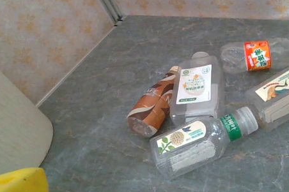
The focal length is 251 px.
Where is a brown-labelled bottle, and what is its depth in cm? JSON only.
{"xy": [154, 107], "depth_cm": 44.1}
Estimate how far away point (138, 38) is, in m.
0.724
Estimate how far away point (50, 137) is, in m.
0.551
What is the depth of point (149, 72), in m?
0.597
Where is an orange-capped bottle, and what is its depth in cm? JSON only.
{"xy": [264, 54], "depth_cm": 44.0}
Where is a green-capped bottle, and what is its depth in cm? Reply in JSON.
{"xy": [200, 138], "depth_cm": 35.9}
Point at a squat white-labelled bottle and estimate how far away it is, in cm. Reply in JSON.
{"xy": [195, 88], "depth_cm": 43.8}
